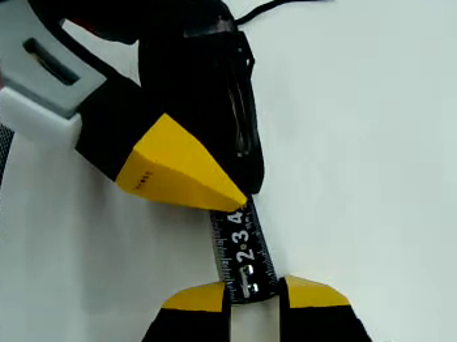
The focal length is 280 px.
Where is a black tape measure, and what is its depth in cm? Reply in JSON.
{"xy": [243, 259], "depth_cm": 11.5}
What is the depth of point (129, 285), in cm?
12.5
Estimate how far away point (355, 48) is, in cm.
20.2
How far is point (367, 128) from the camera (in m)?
0.164
